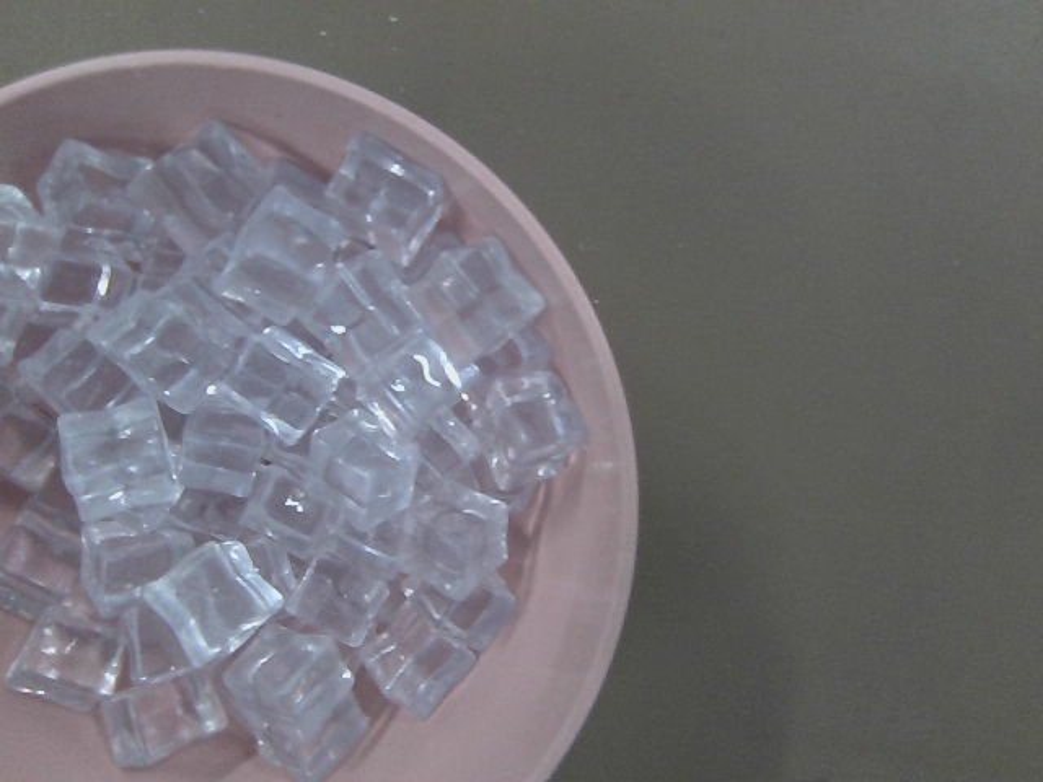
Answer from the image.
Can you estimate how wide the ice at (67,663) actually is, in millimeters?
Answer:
Somewhere near 29 millimeters.
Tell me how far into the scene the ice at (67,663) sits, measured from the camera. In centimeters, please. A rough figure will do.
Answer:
21 centimeters or so.
